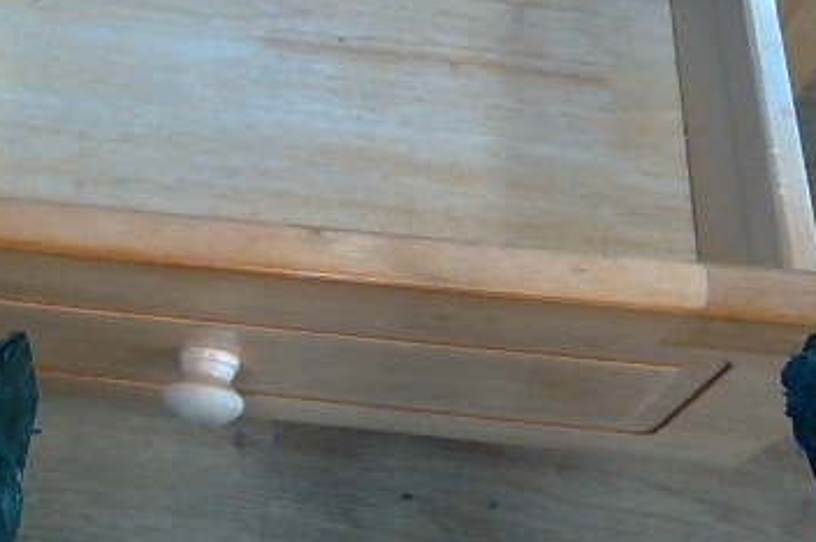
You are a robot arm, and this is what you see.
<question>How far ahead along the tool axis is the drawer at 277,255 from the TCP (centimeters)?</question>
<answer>~9.9 cm</answer>
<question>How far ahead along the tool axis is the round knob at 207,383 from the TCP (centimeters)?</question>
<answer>~12.0 cm</answer>
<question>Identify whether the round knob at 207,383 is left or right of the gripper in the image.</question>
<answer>left</answer>
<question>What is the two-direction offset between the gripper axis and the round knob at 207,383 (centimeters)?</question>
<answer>left: 4.1 cm; down: 12.1 cm</answer>
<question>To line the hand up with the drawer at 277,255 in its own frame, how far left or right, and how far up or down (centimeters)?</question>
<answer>left: 1.8 cm; down: 6.0 cm</answer>
